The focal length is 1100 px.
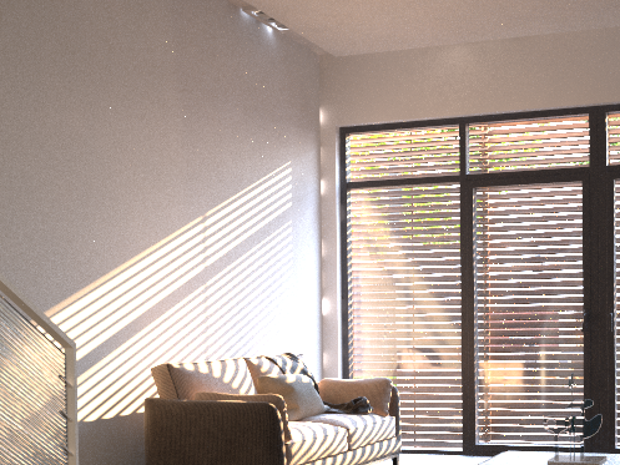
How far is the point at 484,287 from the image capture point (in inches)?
373

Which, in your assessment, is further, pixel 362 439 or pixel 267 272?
pixel 267 272

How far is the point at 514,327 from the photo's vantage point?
935cm

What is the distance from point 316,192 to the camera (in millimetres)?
9853

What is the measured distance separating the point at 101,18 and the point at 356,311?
13.1 feet

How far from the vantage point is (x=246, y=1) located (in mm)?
8039

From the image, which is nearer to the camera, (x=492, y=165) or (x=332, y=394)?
(x=332, y=394)

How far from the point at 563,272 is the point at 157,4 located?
400 cm

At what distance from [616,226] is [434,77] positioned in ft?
6.57

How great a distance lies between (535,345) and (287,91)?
298 cm

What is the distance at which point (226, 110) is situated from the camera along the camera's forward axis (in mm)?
8336

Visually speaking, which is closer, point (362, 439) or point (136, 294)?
point (136, 294)

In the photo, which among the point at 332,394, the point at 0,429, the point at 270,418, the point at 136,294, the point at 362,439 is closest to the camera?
the point at 0,429

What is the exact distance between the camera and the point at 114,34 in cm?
699

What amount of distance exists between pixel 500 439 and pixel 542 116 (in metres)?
2.75

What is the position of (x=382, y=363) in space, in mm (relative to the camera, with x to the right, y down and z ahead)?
(646, 1167, 9793)

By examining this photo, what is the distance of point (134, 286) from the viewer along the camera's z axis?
7.02 meters

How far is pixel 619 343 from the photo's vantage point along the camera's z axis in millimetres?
8998

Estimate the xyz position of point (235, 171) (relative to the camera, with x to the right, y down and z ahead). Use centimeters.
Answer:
(-56, -45, 841)

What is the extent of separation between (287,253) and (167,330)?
81.0 inches

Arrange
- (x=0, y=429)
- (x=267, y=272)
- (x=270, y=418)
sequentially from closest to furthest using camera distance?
(x=0, y=429) < (x=270, y=418) < (x=267, y=272)

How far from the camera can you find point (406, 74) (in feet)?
31.9

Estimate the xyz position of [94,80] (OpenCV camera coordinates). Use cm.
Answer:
(-128, -89, 676)
